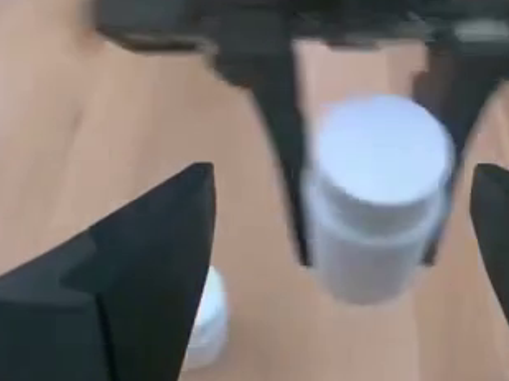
For this image, determine the depth of the white cap located at (382,155). Give it in metres.
0.145 m

Could a parallel gripper set to 0.07 m close around the white cap located at (382,155)?
Yes

